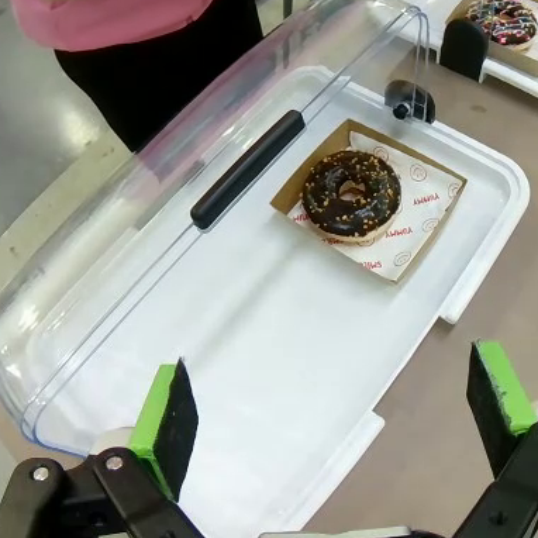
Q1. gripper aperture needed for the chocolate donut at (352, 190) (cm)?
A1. 8.9 centimetres.

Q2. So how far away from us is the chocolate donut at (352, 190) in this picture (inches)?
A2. 19.0 inches.

